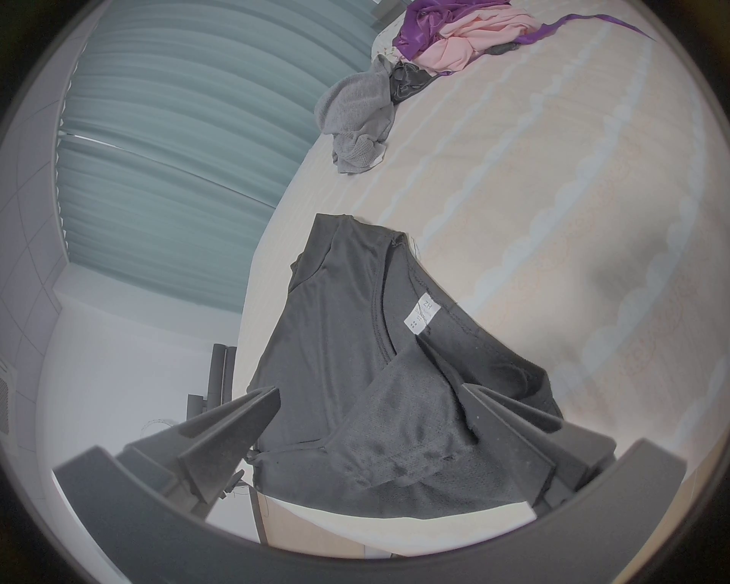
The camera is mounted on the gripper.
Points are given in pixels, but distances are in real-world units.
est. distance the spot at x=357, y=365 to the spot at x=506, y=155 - 24.0 centimeters
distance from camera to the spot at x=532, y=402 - 7.7 centimeters
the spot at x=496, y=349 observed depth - 10.5 centimeters
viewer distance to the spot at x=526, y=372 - 8.6 centimeters
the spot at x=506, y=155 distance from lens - 12.5 centimeters
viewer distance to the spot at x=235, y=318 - 236.5 centimeters
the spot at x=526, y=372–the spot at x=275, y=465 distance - 41.7 centimeters
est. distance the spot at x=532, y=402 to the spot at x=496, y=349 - 3.8 centimeters
